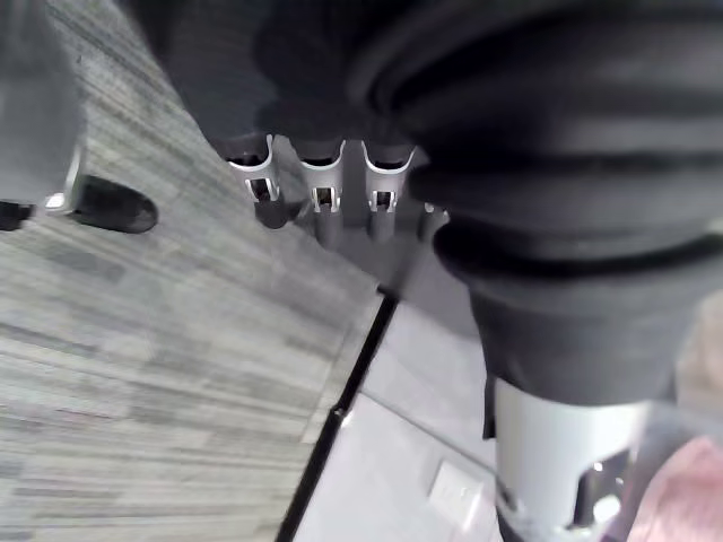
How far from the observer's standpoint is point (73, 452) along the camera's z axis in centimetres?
51.6

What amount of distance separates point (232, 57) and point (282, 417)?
0.77m

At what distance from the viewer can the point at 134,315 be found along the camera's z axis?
1.748 ft

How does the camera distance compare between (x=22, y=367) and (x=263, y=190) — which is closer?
(x=263, y=190)

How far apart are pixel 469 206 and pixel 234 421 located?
734mm

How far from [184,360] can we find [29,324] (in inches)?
8.18

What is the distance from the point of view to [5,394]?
1.479ft

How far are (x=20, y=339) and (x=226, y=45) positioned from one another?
23.43 inches

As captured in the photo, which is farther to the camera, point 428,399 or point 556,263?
point 428,399

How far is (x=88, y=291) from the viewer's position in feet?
1.61

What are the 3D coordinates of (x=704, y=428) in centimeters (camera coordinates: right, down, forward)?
(41.8, 18.0, 42.6)

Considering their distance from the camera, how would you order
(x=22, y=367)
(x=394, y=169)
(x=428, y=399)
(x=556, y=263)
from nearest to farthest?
1. (x=556, y=263)
2. (x=394, y=169)
3. (x=22, y=367)
4. (x=428, y=399)

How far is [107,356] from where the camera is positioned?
52.1 cm

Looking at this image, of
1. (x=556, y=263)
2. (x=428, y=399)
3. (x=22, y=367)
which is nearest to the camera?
(x=556, y=263)

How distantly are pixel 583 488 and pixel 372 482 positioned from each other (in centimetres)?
71.5

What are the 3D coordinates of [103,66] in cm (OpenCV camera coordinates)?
(-34.7, -28.4, 44.1)

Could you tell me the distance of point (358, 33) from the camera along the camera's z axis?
56mm

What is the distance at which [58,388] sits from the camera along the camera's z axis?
48.9 centimetres

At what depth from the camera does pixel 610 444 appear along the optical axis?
0.268 ft

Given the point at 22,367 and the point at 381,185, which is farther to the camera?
the point at 22,367

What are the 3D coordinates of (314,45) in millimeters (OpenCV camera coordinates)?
(-10, -43, 62)

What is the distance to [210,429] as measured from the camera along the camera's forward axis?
2.127ft

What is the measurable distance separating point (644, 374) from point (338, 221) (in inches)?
5.72
